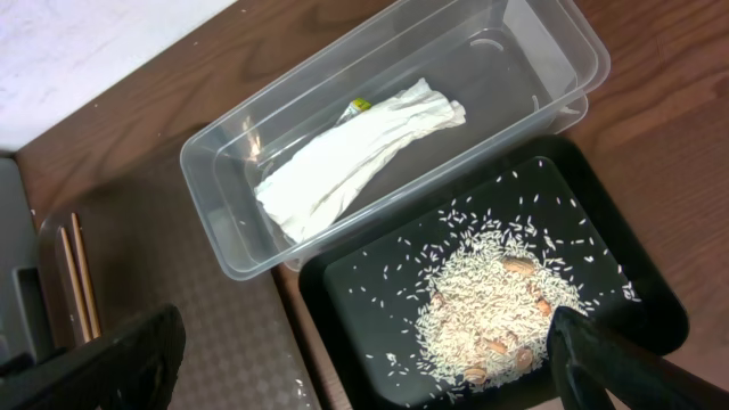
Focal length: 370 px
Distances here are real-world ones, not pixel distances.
Operator: Judging from the image, how far is the point at 709,344 from the point at 175,178? Tell me briefly.
Robot: Approximately 53.6 cm.
Operator: Estimate the distance between the camera and the point at 32,101. Tell me briefly.
Robot: About 44.8 cm.
Operator: Checking: how far is the point at 175,178 from my camera right now? Tell me briefly.
Robot: Close to 43.6 cm.
Operator: Quick one: depth of the point at 215,328? Tell me briefly.
Robot: Its depth is about 40.3 cm.
